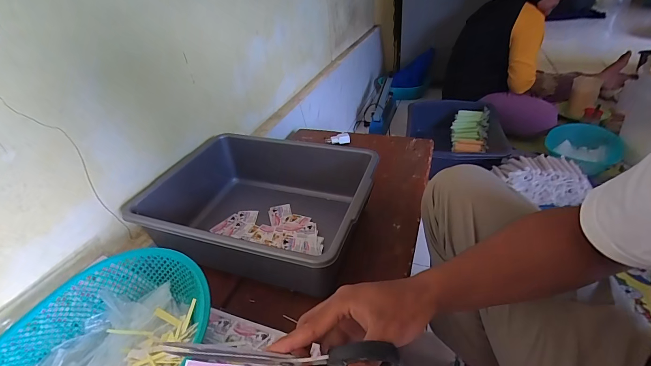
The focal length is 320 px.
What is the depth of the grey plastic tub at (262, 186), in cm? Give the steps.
Edge pixels: (123, 204), (341, 264)
True span ≈ 43.5 cm
Span in pixels = sqrt((341 - 123)^2 + (264 - 204)^2) = 226 px
Depth = focal length * true span / span in pixels = 320 * 43.5 / 226 = 61.6 cm
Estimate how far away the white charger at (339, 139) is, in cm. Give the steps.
Edge pixels: (325, 141), (350, 137)
True span ≈ 7.4 cm
Span in pixels = sqrt((350 - 325)^2 + (141 - 137)^2) = 25 px
Depth = focal length * true span / span in pixels = 320 * 7.4 / 25 = 94.7 cm
